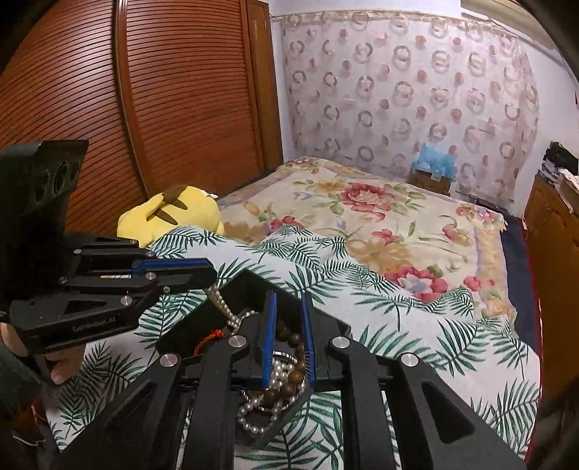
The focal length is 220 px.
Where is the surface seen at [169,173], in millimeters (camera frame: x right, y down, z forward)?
(-508, -303, 825)

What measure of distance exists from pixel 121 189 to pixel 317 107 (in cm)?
177.2

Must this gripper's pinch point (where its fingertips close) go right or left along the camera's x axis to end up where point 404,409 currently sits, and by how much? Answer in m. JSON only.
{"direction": "right", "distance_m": 0.035}

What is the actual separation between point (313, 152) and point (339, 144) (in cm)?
30.5

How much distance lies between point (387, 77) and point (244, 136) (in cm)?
127.7

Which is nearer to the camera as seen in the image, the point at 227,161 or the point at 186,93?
the point at 186,93

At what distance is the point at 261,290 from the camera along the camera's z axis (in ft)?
0.75

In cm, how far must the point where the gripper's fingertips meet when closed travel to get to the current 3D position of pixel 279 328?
10.8

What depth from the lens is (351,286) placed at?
268mm

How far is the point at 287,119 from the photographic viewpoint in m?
2.00

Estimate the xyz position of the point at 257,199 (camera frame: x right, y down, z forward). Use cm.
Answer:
(-13.8, -19.9, 97.2)

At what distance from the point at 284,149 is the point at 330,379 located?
2.35 m

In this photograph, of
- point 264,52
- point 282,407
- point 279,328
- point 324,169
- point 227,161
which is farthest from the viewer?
point 264,52

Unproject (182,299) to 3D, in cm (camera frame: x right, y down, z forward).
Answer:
(-14.7, 7.7, 27.8)

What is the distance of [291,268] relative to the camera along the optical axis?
0.30m

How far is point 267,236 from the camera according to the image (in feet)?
2.69

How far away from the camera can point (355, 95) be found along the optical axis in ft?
5.00

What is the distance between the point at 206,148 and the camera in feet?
3.09

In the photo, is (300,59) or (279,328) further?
(300,59)

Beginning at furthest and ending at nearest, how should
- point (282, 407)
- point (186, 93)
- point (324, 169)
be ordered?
point (324, 169)
point (186, 93)
point (282, 407)

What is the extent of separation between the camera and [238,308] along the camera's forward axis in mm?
247

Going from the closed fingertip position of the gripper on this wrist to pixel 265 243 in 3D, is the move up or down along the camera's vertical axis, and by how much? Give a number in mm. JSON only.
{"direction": "up", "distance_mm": 40}

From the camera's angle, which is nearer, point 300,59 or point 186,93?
point 186,93

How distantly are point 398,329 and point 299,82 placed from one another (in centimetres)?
218.6

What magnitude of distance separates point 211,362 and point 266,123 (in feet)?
4.63

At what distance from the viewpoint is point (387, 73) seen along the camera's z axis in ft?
4.12

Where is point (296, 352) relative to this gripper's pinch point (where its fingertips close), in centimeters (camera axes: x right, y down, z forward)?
(0.7, 7.2, 7.5)
